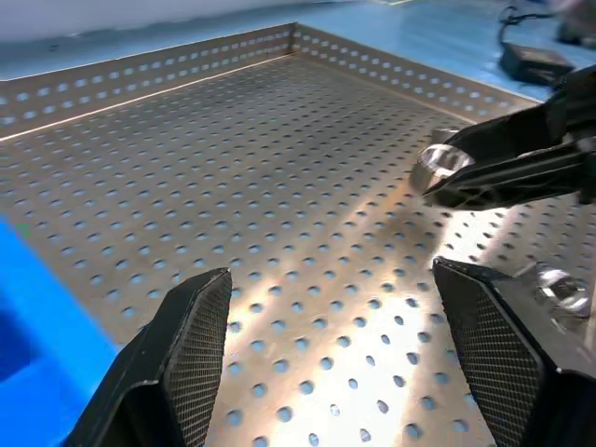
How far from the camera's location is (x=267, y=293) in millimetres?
236

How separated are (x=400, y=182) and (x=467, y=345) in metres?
0.266

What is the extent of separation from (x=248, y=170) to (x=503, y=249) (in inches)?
8.70

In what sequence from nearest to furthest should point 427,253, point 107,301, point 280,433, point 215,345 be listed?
point 215,345 < point 280,433 < point 107,301 < point 427,253

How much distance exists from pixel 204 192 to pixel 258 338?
141mm

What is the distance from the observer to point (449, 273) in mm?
100

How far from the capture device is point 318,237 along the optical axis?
0.903ft

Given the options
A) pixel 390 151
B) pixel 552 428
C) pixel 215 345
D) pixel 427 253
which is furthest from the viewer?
pixel 390 151

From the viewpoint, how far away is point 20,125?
0.334 meters

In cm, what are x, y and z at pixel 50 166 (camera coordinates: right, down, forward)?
(-21.1, -5.2, 30.7)

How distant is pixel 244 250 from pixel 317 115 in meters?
0.223

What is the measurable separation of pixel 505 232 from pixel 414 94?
24.5 cm

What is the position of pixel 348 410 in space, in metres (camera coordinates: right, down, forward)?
(0.025, 0.094, 0.187)

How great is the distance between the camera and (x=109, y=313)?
8.44 inches

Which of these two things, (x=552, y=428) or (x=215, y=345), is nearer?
(x=552, y=428)

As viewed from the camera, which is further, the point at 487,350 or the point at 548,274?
the point at 548,274

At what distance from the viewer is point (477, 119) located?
436mm

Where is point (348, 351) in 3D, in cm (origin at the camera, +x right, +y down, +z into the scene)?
(2.8, 7.2, 21.1)

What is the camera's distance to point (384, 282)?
251 millimetres

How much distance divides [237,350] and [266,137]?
0.233m

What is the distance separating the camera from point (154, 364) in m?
0.062

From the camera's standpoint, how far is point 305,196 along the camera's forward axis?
12.17 inches

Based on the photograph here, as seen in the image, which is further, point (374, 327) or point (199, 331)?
point (374, 327)
